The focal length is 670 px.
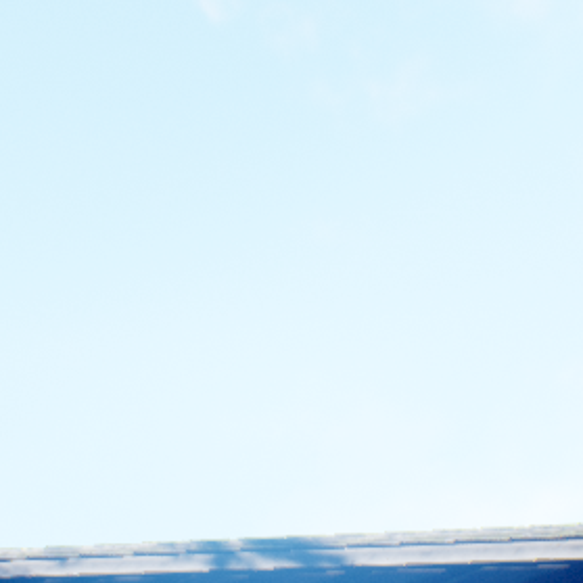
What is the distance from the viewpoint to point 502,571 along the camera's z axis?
490 centimetres

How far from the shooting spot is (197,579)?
212 inches

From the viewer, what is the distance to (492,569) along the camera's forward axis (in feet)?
16.2

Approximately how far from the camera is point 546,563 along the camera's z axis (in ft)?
14.7

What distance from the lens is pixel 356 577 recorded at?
5.11 m

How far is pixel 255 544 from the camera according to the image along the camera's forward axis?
4.87 m
